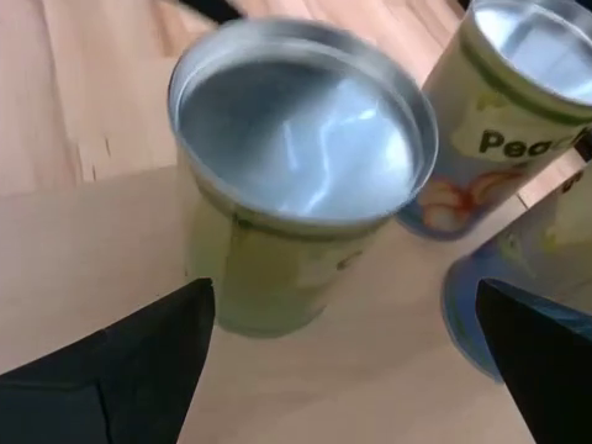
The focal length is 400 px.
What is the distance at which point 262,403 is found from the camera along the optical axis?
0.500ft

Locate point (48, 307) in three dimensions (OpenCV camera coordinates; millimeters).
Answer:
(-94, 33, 156)

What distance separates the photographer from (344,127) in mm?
107

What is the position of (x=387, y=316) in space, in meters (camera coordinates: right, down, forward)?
(0.042, 0.043, 0.180)

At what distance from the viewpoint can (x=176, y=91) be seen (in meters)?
0.10

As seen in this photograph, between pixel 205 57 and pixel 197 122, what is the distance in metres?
0.02

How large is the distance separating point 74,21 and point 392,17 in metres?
0.27

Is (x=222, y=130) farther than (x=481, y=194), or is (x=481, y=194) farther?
(x=481, y=194)

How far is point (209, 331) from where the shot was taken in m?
0.10

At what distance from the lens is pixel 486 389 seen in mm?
172

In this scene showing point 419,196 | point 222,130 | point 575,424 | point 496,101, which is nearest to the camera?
point 575,424

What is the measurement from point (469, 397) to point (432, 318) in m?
0.04

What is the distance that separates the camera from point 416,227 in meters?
0.20

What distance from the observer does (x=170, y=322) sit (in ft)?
0.27

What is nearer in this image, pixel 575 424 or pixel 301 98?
pixel 575 424

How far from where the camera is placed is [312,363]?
0.536 feet
